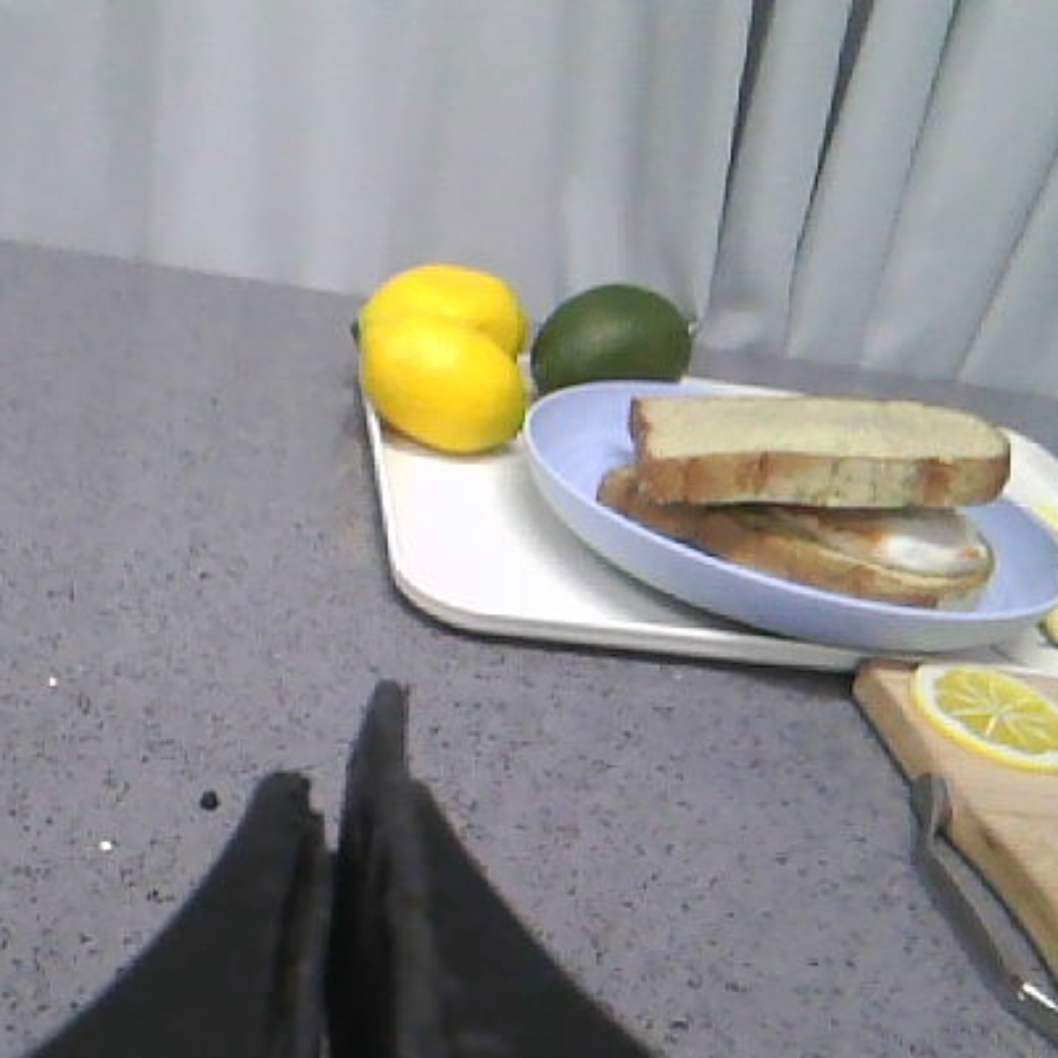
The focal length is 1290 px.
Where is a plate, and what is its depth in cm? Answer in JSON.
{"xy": [579, 423], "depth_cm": 60.2}
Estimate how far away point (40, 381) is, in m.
0.60
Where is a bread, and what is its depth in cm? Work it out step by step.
Location: (795, 449)
Endpoints: (636, 447), (1008, 456)
Span in pixels = √((1008 − 636)² + (456 − 447)²) = 372 px
Physical span ≈ 13.6 cm
Distance from the camera = focal length × physical span ÷ span in pixels = 1290 × 13.6 ÷ 372 = 47.2 cm
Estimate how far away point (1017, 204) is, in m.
0.78
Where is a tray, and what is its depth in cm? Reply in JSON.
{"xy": [486, 560], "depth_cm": 51.6}
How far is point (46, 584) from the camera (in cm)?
45.0
